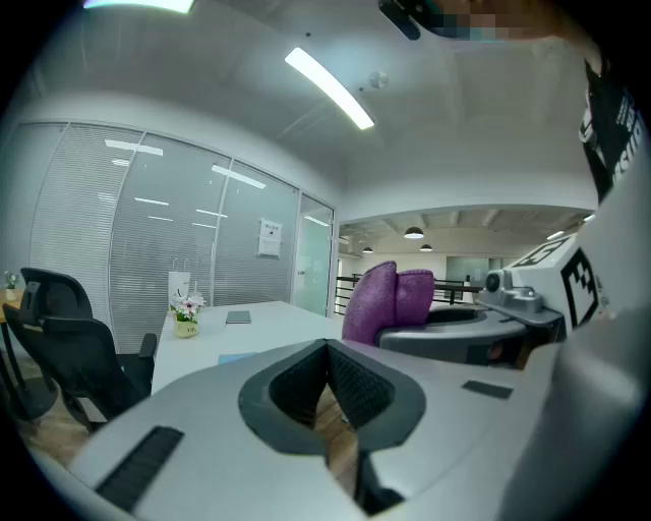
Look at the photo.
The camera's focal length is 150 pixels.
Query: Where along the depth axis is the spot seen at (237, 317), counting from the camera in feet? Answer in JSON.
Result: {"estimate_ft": 2.9}
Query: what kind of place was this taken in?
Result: an office with glass partitions
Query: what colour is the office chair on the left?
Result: black
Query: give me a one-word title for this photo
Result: workspace
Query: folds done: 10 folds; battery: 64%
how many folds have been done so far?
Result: 10 folds
